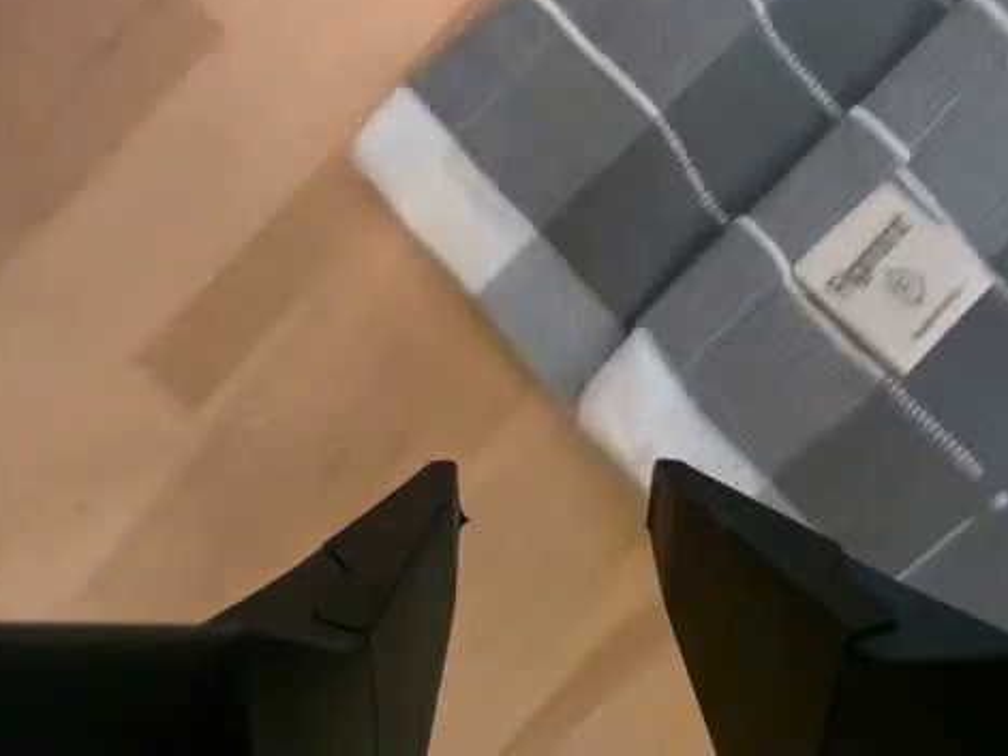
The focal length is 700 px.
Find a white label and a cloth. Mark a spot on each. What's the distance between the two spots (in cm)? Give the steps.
White label: pixel (895, 275), depth ≈ 14.0 cm
Cloth: pixel (966, 463), depth ≈ 14.2 cm
Difference across the image ≈ 4.2 cm
Depth difference = 14.2 − 14.0 = 0.2 cm
Total distance = √(difference across the image² + depth difference²) = √(4.2² + 0.2²) = 4.2 cm
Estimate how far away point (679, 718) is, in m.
0.140
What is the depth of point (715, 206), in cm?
13.7
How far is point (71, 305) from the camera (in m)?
0.131
